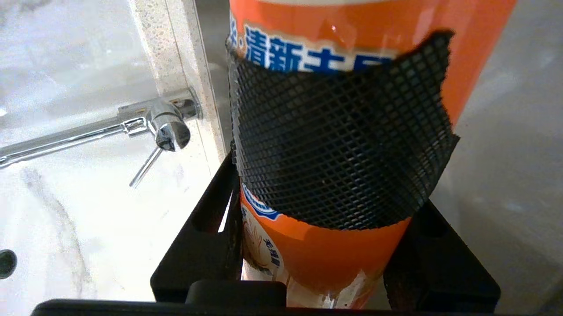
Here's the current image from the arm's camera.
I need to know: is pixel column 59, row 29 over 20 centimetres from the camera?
Yes
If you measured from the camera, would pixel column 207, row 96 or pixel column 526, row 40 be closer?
Pixel column 526, row 40
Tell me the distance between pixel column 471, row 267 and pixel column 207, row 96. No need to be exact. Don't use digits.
Thirty-seven centimetres
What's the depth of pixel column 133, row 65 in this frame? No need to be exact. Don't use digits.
Forty centimetres
